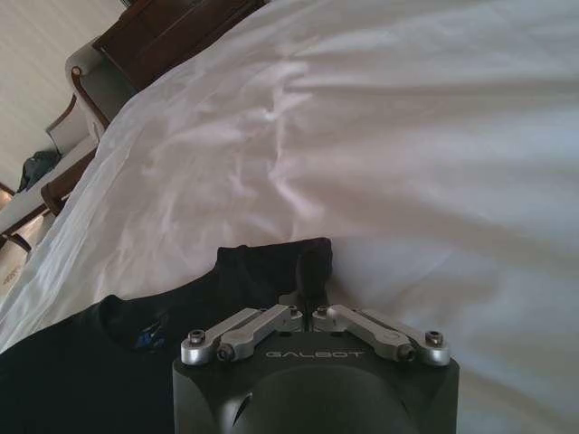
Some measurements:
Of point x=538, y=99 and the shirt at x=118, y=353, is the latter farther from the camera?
yes

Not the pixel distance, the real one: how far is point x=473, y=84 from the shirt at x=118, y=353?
about 396 millimetres

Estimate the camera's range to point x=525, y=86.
about 260 millimetres

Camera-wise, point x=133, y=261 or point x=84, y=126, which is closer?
point x=133, y=261

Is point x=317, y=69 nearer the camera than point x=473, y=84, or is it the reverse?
point x=473, y=84

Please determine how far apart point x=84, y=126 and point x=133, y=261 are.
about 3334 millimetres

